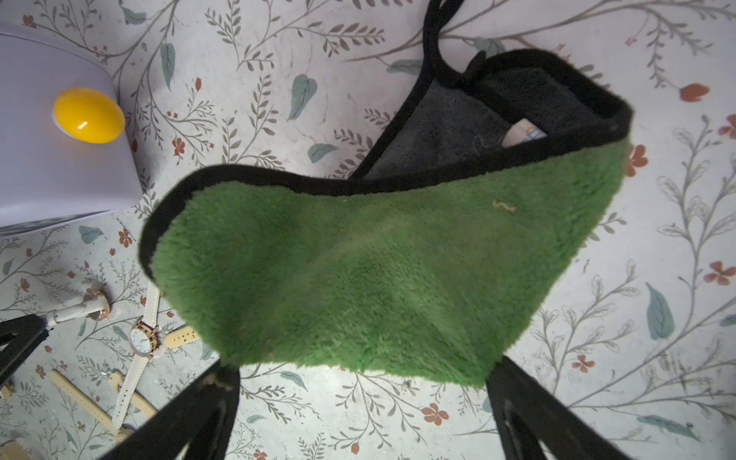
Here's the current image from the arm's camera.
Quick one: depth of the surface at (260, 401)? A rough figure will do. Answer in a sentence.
The estimated depth of the surface at (260, 401) from the camera is 0.24 m.
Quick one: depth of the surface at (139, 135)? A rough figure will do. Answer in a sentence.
The estimated depth of the surface at (139, 135) from the camera is 0.22 m.
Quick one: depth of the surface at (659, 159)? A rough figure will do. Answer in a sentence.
The estimated depth of the surface at (659, 159) from the camera is 0.15 m.
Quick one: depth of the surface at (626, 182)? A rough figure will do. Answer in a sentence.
The estimated depth of the surface at (626, 182) from the camera is 0.15 m.
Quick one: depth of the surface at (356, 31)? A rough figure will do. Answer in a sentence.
The estimated depth of the surface at (356, 31) from the camera is 0.17 m.
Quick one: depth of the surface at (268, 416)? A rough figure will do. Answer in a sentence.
The estimated depth of the surface at (268, 416) from the camera is 0.24 m.
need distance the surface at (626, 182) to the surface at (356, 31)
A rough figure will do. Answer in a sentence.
The surface at (356, 31) lies at a distance from the surface at (626, 182) of about 0.19 m.
